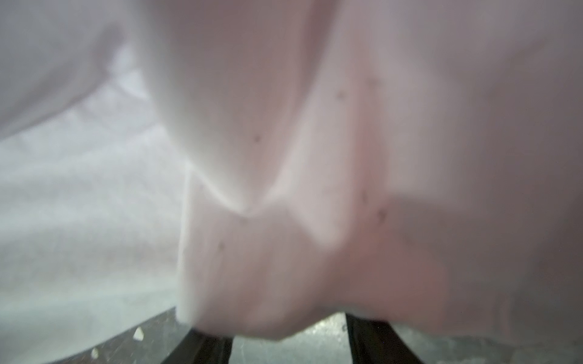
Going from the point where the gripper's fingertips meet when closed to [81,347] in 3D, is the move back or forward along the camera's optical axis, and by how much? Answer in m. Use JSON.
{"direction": "forward", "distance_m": 0.049}

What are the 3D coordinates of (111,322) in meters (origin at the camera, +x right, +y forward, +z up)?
(-0.122, 0.140, -0.093)

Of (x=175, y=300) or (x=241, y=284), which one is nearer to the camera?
(x=241, y=284)

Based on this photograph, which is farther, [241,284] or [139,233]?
[139,233]

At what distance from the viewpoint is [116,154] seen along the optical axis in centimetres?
11.4

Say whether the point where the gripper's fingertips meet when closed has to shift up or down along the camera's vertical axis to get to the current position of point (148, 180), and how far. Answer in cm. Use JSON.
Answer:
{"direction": "up", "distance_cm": 4.9}

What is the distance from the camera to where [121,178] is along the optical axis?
0.114 metres

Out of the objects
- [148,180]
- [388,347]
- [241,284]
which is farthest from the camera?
[148,180]

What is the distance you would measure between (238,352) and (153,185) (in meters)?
0.107

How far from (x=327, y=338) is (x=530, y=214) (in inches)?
4.51

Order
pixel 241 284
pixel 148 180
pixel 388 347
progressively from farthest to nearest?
pixel 148 180 > pixel 241 284 > pixel 388 347

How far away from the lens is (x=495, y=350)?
96mm

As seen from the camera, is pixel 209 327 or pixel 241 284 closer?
pixel 209 327

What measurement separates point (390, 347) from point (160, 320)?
0.467ft

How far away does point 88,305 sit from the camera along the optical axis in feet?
0.448

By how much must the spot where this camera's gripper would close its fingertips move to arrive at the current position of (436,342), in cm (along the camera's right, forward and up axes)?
(7.4, 0.6, -2.6)

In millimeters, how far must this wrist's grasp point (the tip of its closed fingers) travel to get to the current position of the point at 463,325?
87

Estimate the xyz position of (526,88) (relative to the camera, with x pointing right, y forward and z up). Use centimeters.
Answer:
(11.3, 9.6, 4.0)

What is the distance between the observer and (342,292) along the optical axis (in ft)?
0.345

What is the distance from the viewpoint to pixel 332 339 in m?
0.113

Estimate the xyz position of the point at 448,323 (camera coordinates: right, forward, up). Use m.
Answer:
(0.078, 0.099, -0.066)

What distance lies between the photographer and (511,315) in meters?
0.094

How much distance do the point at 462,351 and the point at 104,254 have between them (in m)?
0.197

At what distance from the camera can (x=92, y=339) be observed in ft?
0.472

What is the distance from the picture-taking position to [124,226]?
11.7 cm
